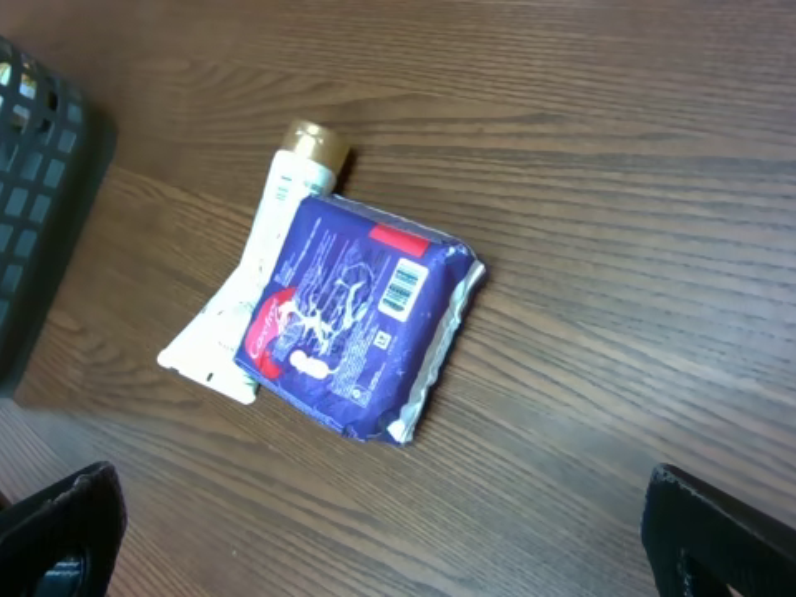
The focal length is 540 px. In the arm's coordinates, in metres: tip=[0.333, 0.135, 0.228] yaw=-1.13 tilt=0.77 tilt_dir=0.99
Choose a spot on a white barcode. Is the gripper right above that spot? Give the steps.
White barcode: pixel (398, 286)
Going straight down, the gripper lands at: (571, 434)
Gap right in the picture ≈ -0.081 m
Gap up in the picture ≈ 0.082 m
Picture right, in the arm's axes = (cos(yaw), sin(yaw)) = (cos(-1.13), sin(-1.13)) = (0.427, -0.904)
Picture up, in the arm's axes = (-sin(yaw), cos(yaw)) = (0.904, 0.427)
Move = gap right × picture right + gap up × picture up = -0.081 × (0.427, -0.904) + 0.082 × (0.904, 0.427) = (0.040, 0.108) m
Target = tip + move = (0.333, 0.135) + (0.040, 0.108) = (0.373, 0.243) m
Distance to move = √(0.040² + 0.108²) = 0.115 m
Lined up (within 0.02 m)? 0.115 ≥ 0.02, so no
